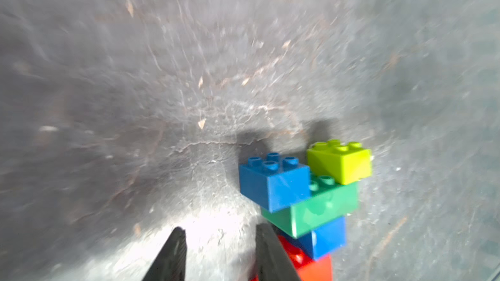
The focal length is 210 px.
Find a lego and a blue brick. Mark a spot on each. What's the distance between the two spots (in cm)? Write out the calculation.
Lego: pixel (275, 180), depth ≈ 12.3 cm
Blue brick: pixel (324, 239), depth ≈ 14.0 cm
Offset across the image ≈ 5.5 cm
Depth offset = 14.0 - 12.3 = 1.7 cm
Distance = √(offset across the image² + depth offset²) = √(5.5² + 1.7²) = 5.8 cm
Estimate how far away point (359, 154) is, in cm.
15.4
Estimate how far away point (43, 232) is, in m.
0.102
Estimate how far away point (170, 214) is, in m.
0.128
